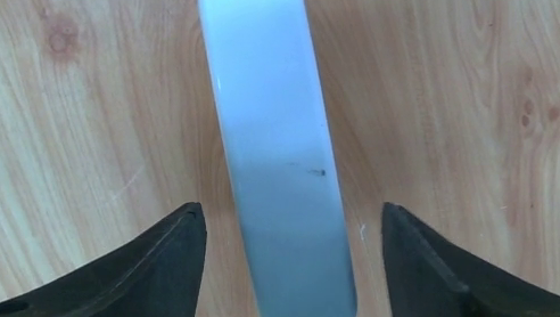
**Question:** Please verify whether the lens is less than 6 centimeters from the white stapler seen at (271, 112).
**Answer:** nope

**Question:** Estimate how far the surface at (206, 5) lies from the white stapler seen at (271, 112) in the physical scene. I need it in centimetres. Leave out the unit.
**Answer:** 3.0

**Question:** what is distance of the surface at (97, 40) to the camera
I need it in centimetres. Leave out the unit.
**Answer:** 16.0

